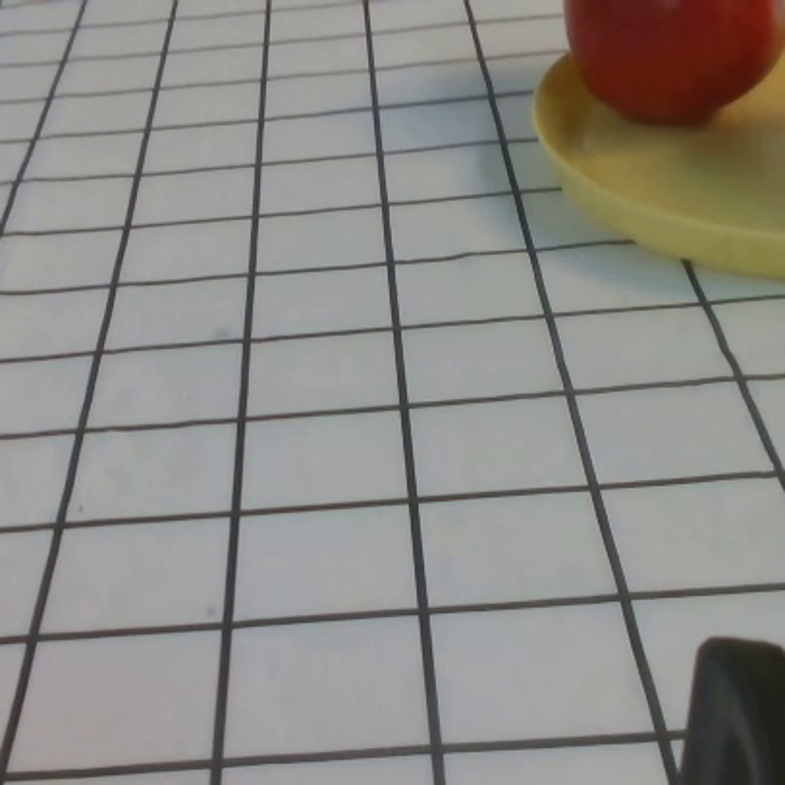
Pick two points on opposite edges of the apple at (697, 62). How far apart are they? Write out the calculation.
Real size ≈ 6.7 cm
Opposite edges: (575, 62), (774, 62)
Size in pixels = 774 - 575 = 199 px
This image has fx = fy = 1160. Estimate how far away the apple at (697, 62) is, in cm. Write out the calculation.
Depth = focal length × real size / size in pixels = 1160 × 6.7 / 199 = 39.1 cm
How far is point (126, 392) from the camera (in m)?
0.362
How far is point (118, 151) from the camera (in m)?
0.485
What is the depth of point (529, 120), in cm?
46.5
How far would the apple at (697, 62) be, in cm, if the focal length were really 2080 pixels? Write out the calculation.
Depth = focal length × real size / size in pixels = 2080 × 6.7 / 199 = 70.0 cm
